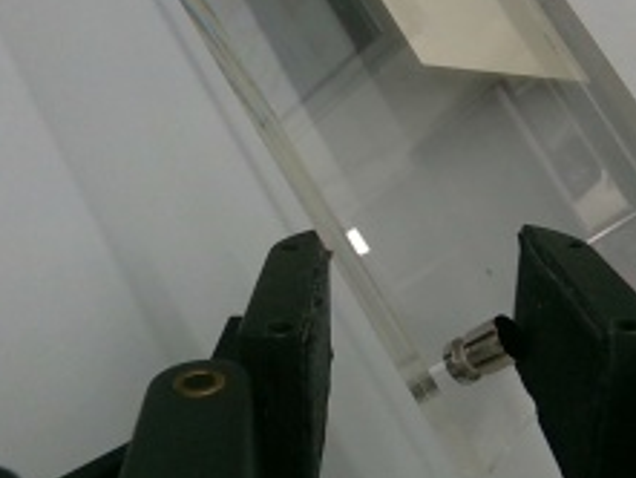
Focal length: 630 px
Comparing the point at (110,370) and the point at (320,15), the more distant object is the point at (320,15).
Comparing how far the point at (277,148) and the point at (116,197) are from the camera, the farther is the point at (277,148).
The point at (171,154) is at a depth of sixteen centimetres.
